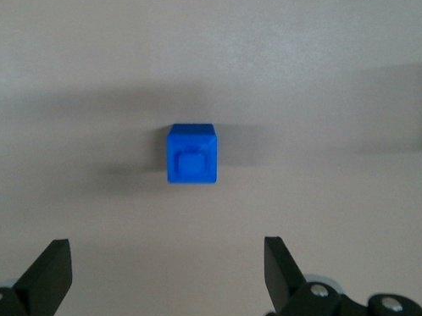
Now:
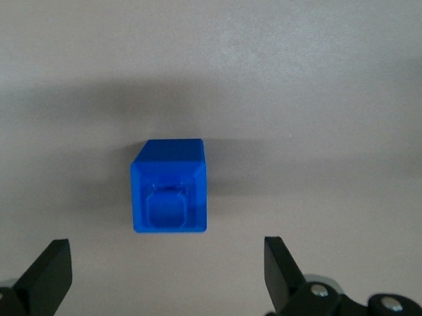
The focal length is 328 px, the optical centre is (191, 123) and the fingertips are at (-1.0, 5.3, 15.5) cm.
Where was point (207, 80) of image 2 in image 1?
[217, 81]
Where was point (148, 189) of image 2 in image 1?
[179, 152]
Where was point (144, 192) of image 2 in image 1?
[176, 154]
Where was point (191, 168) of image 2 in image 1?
[207, 139]
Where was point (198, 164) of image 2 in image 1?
[212, 137]
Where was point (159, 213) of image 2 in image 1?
[186, 167]
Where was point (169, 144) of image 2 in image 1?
[189, 126]
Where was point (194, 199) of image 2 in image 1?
[209, 160]
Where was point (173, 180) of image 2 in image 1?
[196, 146]
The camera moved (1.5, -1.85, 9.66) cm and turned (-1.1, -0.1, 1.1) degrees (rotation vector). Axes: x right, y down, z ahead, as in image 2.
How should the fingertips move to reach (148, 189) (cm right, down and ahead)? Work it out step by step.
In image 1: (179, 152)
Lens distortion: small
Without the rotation = (179, 152) rotated by (1.1, 0.1, -1.1) degrees = (180, 146)
Parallax in y = 146 - 189 = -43 px
Pixels from centre = 146 - 123 = 23 px
Depth = (focal length * move down - pixels from centre * move ahead) / parallax = (328 * (-1.85) - 23 * 9.66) / (-43) = (-606.8 - 222.18) / (-43) = -828.98 / (-43) = 19.3 cm
Right of the camera = (x - centre x) * depth / focal length = (148 - 191) * 19.3 / 328 = -2.5 cm
Down from the camera = (y - centre y) * depth / focal length = (189 - 123) * 19.3 / 328 = 3.9 cm
From the fingertips = (right, down, depth) - fingertips = (-2.5, 3.9, 19.3) - (-1.0, 5.3, 15.5) = (-1.5, -1.4, 3.8) cm
Would the fingertips close on that exact spot? no
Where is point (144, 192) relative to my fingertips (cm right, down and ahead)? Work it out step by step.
In image 1: (176, 154)
Lens distortion: small
Without the rotation = (176, 154) rotated by (1.1, 0.1, -1.1) degrees = (177, 148)
Parallax in y = 148 - 192 = -44 px
Pixels from centre = 148 - 123 = 25 px
Depth = (focal length * move down - pixels from centre * move ahead) / parallax = (328 * (-1.85) - 25 * 9.66) / (-44) = (-606.8 - 241.5) / (-44) = -848.3 / (-44) = 19.3 cm
Right of the camera = (x - centre x) * depth / focal length = (144 - 191) * 19.3 / 328 = -2.8 cm
Down from the camera = (y - centre y) * depth / focal length = (192 - 123) * 19.3 / 328 = 4.1 cm
From the fingertips = (right, down, depth) - fingertips = (-2.8, 4.1, 19.3) - (-1.0, 5.3, 15.5) = (-1.8, -1.2, 3.8) cm
Would the fingertips close on that exact spot? no
